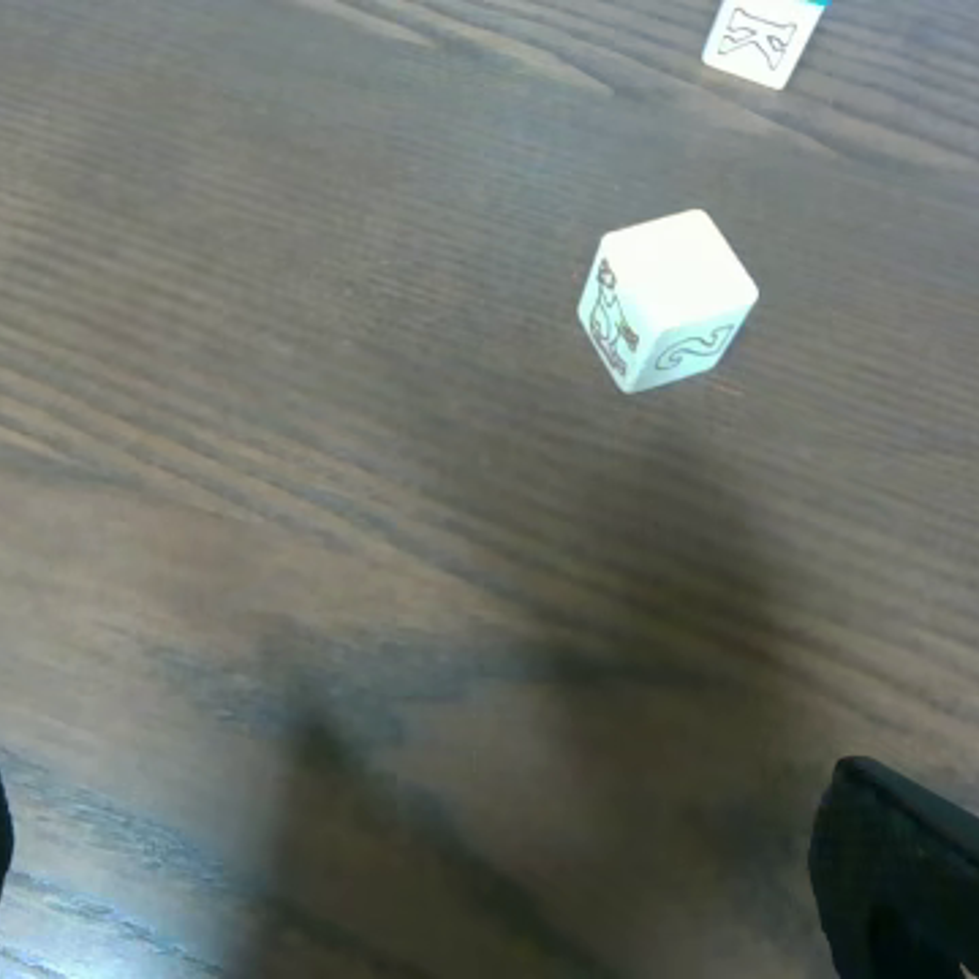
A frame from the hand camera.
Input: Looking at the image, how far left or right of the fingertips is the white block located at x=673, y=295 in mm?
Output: Right 64 mm
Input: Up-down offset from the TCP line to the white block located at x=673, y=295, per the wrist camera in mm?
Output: Up 22 mm
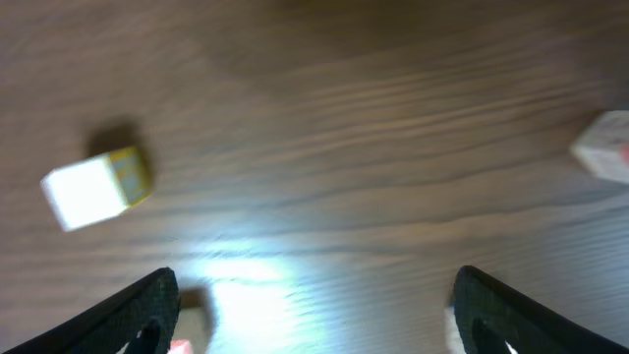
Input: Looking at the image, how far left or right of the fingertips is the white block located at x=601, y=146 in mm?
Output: Right 161 mm
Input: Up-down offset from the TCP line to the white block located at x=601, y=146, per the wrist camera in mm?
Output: Up 13 mm
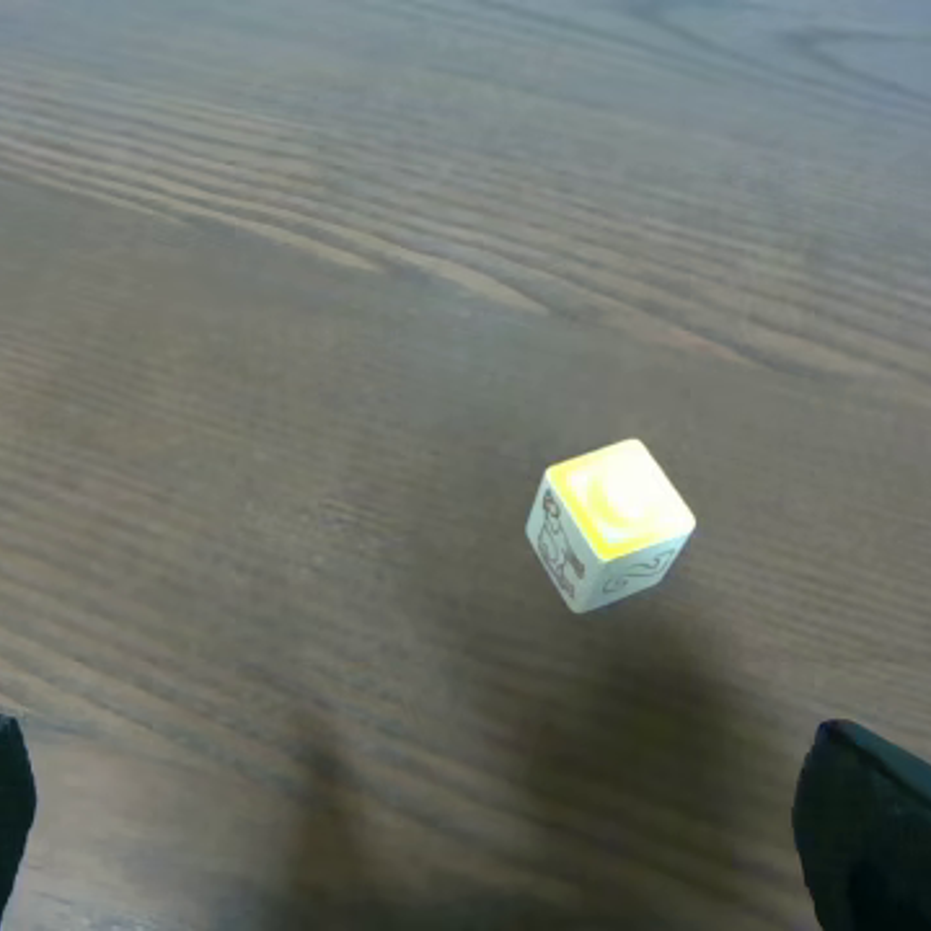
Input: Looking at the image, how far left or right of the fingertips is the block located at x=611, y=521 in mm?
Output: Right 51 mm
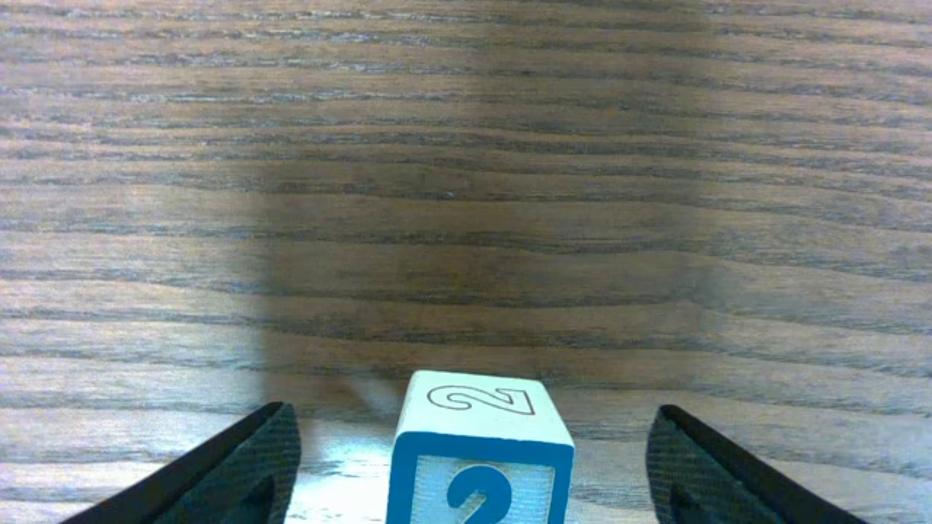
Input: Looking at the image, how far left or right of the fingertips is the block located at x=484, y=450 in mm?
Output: Right 3 mm
